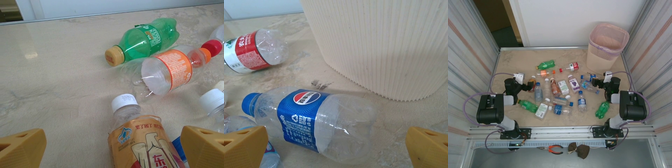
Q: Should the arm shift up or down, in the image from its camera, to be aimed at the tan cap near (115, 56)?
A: In the camera picture, the jaws need to travel toward the tan cap near (115, 56) by going up.
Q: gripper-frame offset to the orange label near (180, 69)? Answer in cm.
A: The hand-frame displacement from the fingertips to the orange label near (180, 69) is 8.8 cm right, 1.1 cm up and 9.6 cm forward.
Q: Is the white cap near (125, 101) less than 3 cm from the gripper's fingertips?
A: No.
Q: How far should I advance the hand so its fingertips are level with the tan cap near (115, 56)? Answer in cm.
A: The remaining forward travel before the fingers are even with the tan cap near (115, 56) is 13.7 cm.
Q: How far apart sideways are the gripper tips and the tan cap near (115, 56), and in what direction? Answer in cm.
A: Seen from the wrist camera, the tan cap near (115, 56) is offset from the fingertips by 0.5 cm right.
